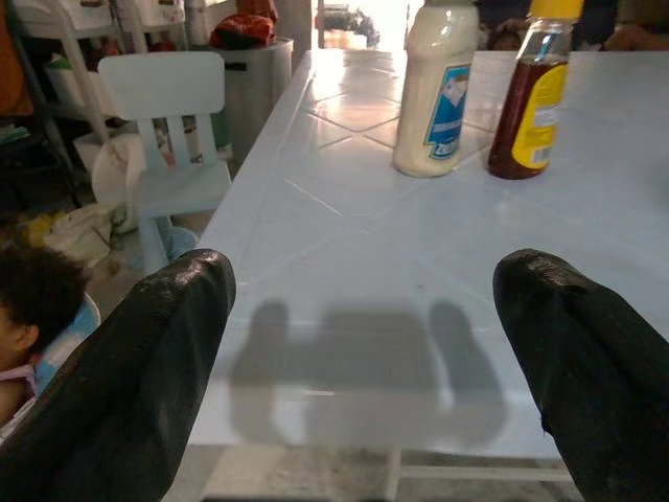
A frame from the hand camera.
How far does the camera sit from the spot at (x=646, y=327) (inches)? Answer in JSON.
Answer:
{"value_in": 2.6}
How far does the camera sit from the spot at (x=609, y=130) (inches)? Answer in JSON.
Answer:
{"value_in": 17.4}
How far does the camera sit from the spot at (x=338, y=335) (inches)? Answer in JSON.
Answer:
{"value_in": 7.6}
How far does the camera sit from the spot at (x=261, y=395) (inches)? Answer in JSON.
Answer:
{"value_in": 6.7}
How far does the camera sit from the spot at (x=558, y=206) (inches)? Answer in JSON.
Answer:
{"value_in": 11.7}
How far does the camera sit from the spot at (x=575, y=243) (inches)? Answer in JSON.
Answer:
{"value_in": 10.2}
